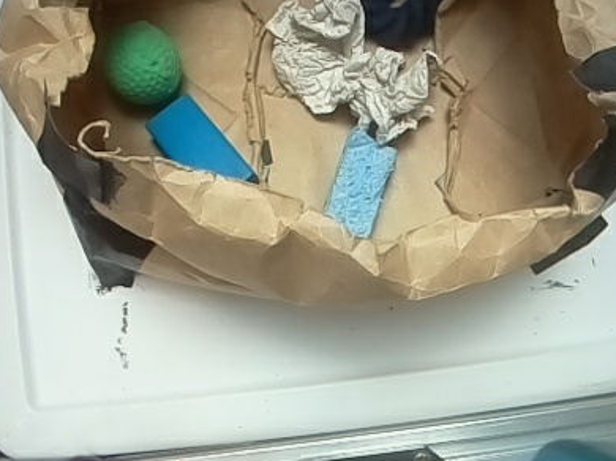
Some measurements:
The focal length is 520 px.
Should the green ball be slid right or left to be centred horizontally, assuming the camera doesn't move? right
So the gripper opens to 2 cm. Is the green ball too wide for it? yes
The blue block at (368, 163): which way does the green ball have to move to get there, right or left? right
